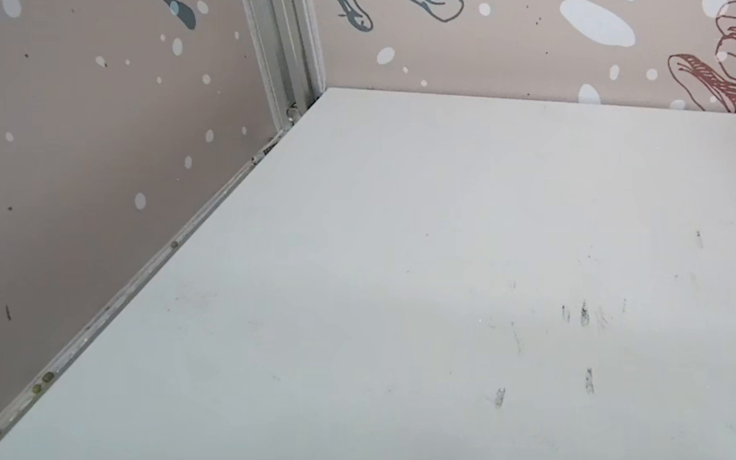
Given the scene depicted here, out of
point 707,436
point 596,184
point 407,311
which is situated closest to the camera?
point 707,436

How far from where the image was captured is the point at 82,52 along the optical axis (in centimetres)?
37.2

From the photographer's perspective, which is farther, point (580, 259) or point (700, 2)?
point (700, 2)

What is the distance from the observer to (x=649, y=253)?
0.946ft

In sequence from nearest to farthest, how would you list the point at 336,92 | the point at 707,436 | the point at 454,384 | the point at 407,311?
the point at 707,436 < the point at 454,384 < the point at 407,311 < the point at 336,92

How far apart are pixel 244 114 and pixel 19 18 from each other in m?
0.19

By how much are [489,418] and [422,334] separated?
54 mm

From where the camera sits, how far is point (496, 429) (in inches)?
9.14

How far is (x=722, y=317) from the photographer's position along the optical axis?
0.25 meters

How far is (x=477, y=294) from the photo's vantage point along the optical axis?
11.43 inches

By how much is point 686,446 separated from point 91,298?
0.35m

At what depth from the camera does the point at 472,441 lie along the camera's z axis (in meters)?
0.23

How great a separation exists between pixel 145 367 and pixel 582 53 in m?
0.37

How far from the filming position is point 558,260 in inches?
11.71

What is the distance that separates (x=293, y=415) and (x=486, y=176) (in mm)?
188

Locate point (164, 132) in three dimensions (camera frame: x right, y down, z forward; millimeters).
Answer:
(-138, -66, 437)

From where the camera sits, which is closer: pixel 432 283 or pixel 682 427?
pixel 682 427

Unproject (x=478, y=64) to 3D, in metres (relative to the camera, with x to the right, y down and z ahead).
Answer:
(0.099, -0.137, 0.484)

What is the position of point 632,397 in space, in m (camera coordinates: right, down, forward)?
(0.113, 0.067, 0.228)

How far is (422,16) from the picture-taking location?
1.580 feet

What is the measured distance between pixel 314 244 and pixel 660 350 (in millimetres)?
196

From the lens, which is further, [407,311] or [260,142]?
[260,142]

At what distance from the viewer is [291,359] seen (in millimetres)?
283
